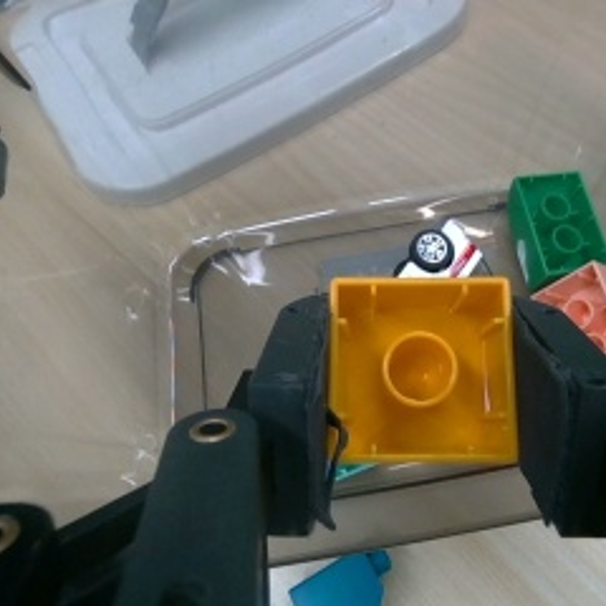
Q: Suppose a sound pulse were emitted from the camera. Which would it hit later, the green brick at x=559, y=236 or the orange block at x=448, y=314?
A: The green brick.
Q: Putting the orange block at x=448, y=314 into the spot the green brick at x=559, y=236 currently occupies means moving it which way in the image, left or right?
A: Right.
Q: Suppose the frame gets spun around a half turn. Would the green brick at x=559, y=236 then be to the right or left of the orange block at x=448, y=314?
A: Left.
